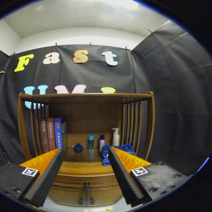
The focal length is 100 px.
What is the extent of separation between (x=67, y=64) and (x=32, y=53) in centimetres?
67.7

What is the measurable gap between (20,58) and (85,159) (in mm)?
1697

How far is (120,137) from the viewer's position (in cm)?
70.2

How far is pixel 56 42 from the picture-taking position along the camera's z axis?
1.118 m

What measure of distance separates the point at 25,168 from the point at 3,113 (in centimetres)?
133.8

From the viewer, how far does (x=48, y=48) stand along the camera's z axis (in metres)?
1.030

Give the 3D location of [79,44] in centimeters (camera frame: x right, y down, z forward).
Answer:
(-34.4, -112.3, 119.7)

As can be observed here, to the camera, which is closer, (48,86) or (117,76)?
(48,86)

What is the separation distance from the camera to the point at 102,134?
598 millimetres

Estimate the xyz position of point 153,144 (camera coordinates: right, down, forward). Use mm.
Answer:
(560, 475, 917)

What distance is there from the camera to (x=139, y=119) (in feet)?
1.610

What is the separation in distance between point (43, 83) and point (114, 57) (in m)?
1.085

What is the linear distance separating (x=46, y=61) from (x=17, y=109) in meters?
0.821

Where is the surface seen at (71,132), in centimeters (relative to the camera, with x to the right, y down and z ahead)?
(-24.2, 22.0, 63.3)

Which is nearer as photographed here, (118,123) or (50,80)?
(118,123)

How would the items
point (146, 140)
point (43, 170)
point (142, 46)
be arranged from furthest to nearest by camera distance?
point (142, 46) → point (146, 140) → point (43, 170)

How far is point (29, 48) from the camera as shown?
94.9cm

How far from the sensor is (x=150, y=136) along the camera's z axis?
37.3 cm

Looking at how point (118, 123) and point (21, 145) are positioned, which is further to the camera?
point (118, 123)

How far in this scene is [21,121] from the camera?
0.266 meters

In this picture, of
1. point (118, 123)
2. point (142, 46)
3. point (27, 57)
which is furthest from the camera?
point (142, 46)

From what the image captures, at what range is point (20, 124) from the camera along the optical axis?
0.257 metres

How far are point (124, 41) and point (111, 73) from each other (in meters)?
1.073
